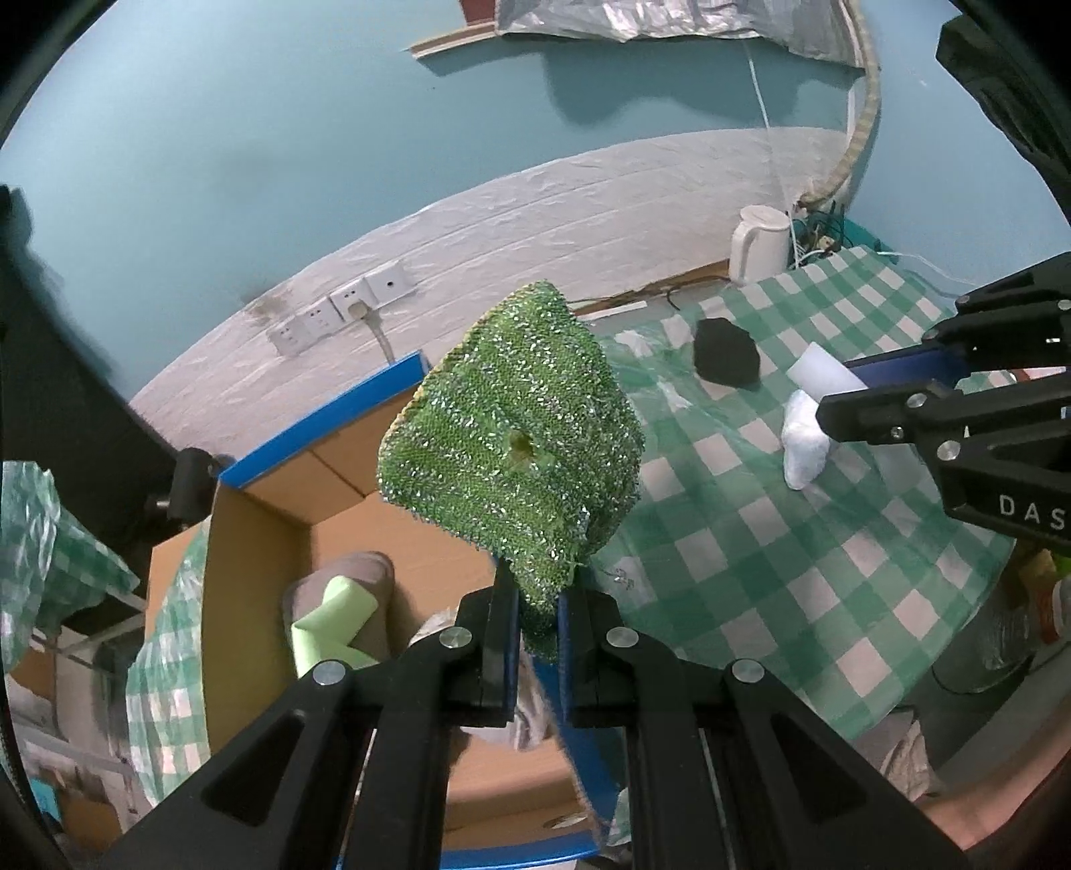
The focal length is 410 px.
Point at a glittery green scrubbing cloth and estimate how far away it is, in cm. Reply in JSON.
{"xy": [515, 448], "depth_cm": 9.8}
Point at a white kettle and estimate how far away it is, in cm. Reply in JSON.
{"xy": [760, 245], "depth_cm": 71.2}
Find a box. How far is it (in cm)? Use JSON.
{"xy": [302, 502], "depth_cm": 34.2}
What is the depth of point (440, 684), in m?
0.065
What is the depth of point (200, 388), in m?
0.754
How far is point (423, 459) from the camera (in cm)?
9.5
